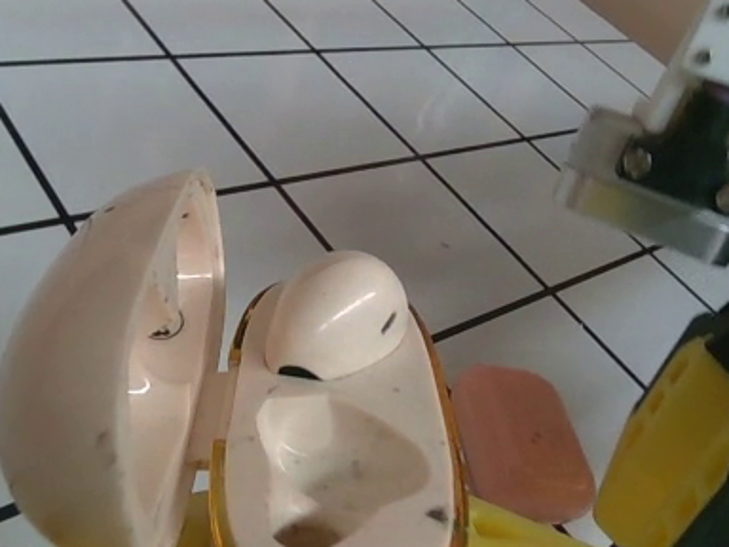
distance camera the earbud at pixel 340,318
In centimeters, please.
7.9
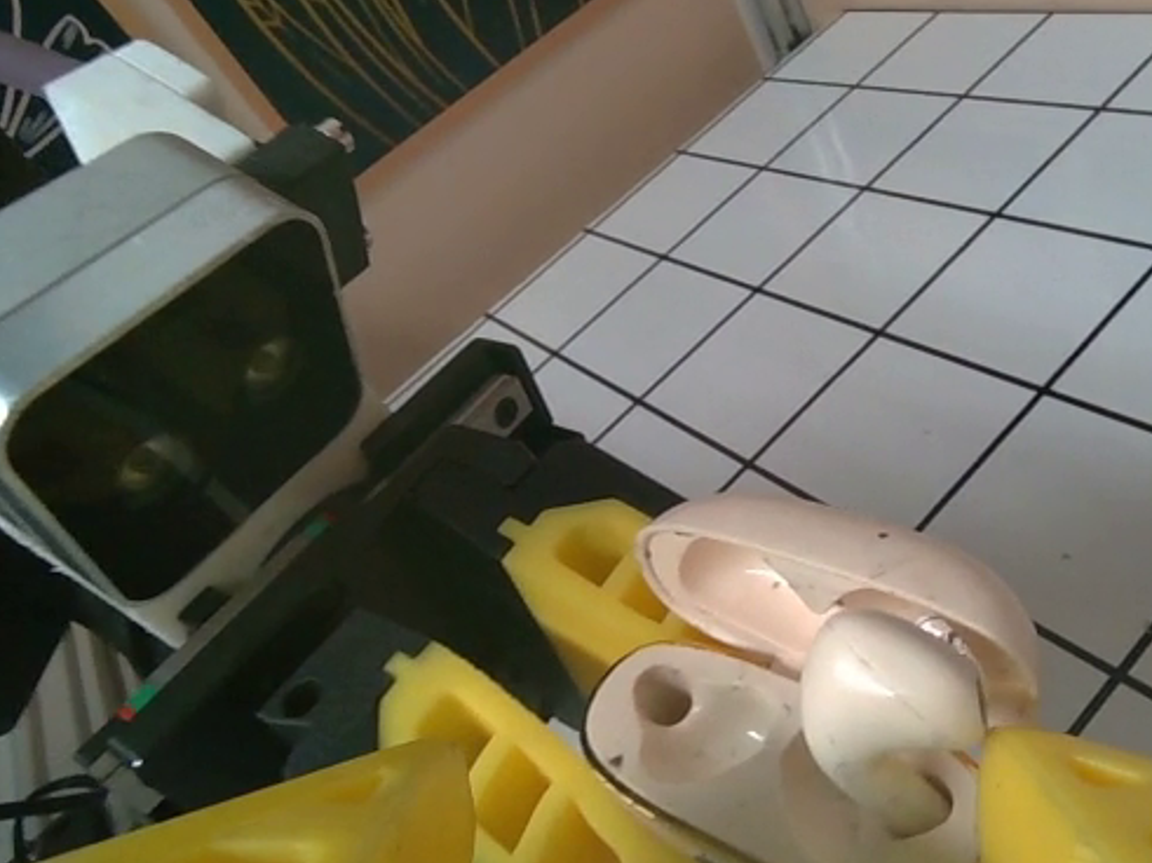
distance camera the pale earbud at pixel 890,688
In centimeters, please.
9.4
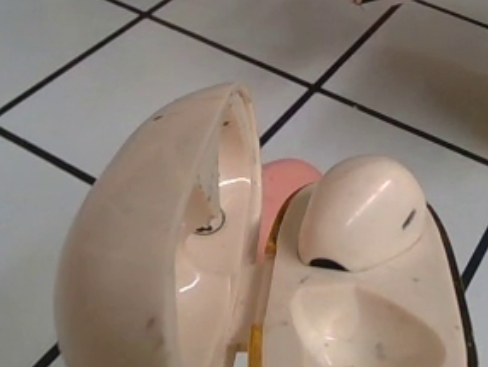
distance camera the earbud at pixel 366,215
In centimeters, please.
7.9
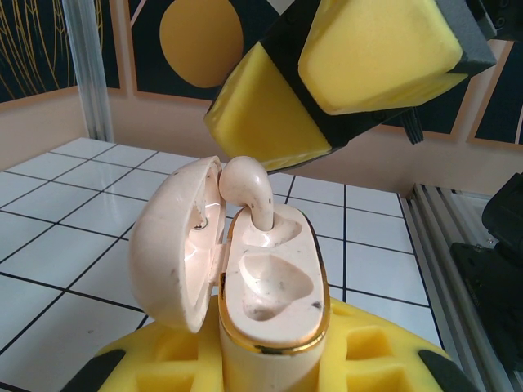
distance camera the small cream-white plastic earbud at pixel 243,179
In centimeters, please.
8.7
